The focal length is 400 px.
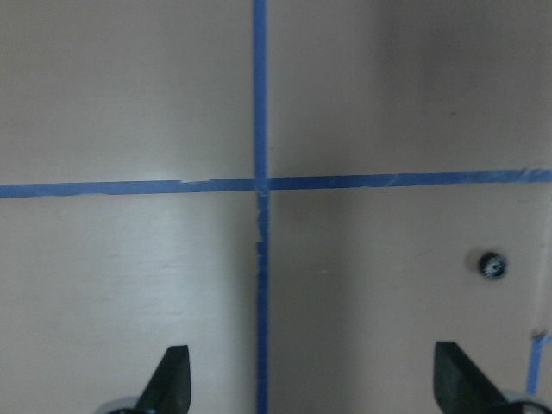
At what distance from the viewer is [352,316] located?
33.2 cm

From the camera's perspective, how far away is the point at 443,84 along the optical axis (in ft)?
0.991

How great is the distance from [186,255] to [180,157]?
0.078 metres

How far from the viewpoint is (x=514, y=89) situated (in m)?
0.305

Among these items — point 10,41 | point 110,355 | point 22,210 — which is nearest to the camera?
point 10,41

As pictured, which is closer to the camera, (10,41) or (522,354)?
(10,41)

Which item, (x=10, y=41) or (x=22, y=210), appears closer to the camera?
(x=10, y=41)

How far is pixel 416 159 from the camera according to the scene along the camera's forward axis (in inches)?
12.26

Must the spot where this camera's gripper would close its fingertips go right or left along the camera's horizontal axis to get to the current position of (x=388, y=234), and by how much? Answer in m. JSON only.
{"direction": "right", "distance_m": 0.076}

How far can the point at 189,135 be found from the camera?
300 mm

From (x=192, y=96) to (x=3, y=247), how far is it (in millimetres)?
189

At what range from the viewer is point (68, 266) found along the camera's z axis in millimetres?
314

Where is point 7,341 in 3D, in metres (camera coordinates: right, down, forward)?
(-0.222, 0.110, 0.323)

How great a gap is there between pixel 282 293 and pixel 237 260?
0.046m

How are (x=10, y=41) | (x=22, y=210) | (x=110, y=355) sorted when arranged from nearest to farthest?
1. (x=10, y=41)
2. (x=22, y=210)
3. (x=110, y=355)

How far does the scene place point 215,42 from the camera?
0.289m

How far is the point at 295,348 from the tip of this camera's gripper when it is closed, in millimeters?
185

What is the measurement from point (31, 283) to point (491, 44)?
1.313 ft

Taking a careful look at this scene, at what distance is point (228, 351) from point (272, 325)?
4.3 cm

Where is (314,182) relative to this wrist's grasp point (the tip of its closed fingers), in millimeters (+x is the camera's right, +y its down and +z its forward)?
(15, -77, 150)

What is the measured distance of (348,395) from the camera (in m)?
0.345

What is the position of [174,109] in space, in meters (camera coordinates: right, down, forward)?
(-0.078, -0.072, 0.296)

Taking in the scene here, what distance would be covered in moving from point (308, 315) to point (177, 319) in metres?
0.108

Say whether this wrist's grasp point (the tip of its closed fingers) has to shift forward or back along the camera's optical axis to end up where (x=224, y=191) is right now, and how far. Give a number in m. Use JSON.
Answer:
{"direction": "forward", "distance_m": 0.149}

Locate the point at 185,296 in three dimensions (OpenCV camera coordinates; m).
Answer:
(-0.077, 0.073, 0.323)

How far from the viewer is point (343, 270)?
32.5cm
